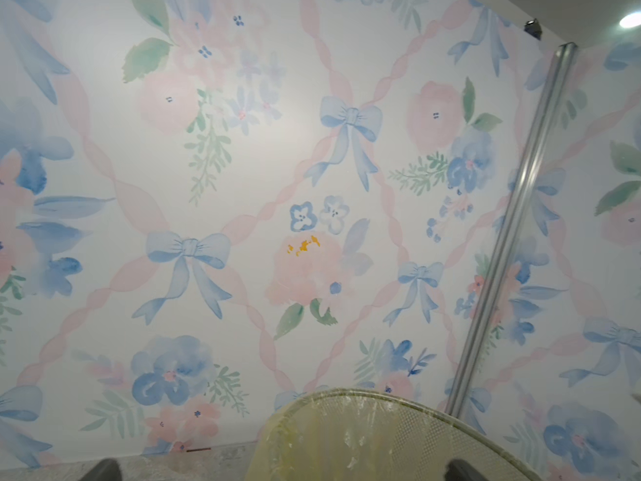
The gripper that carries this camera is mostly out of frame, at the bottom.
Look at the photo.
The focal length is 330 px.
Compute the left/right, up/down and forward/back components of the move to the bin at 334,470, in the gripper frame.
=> right: 0.049 metres, down: 0.237 metres and forward: 0.169 metres
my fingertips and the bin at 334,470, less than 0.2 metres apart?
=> no
